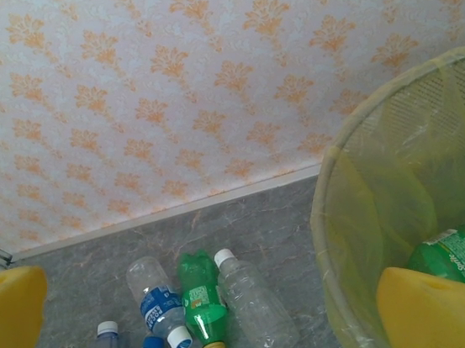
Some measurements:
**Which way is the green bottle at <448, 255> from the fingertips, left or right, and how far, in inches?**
right: 8.9 in

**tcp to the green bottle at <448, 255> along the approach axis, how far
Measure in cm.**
17.2 cm

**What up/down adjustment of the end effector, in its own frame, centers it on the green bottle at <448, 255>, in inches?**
down: 5.8 in

